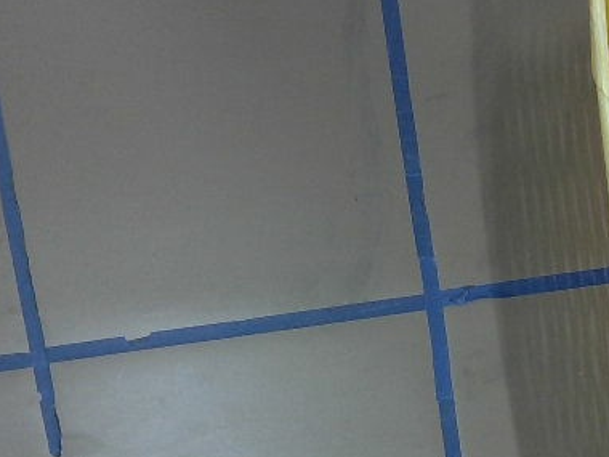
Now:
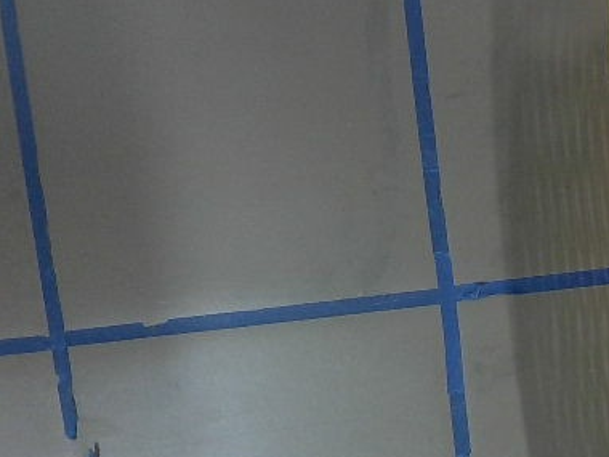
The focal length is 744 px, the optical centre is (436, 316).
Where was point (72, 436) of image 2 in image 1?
[57, 454]
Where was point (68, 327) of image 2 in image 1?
[49, 343]
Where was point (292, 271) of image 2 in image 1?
[275, 280]
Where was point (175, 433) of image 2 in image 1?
[161, 448]
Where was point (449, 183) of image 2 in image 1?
[432, 187]
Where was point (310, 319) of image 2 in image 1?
[294, 329]
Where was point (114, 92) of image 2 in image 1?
[88, 102]
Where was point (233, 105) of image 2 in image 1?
[210, 112]
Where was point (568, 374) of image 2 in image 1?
[557, 377]
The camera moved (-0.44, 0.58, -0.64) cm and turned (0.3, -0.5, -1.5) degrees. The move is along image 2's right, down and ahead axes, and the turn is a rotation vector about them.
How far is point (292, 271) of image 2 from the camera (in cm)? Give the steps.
In image 1: (275, 280)
Lens distortion: small
Corrected for the turn = (275, 280) rotated by (-0.3, 0.5, 1.5) degrees = (283, 280)
Parallax in x = 283 - 292 = -9 px, too small to triangulate
Estimated depth: about 45.7 cm
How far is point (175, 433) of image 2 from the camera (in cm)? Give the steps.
In image 1: (161, 448)
Lens distortion: small
Corrected for the turn = (161, 448) rotated by (-0.3, 0.5, 1.5) degrees = (165, 444)
Parallax in y = 444 - 433 = 11 px
Pixels from centre = 444 - 316 = 128 px
Depth = (focal length * move down - pixels from centre * move ahead) / parallax = (744 * 0.58 - 128 * (-0.64)) / 11 = (431.52 - (-81.92)) / 11 = 513.44 / 11 = 46.7 cm
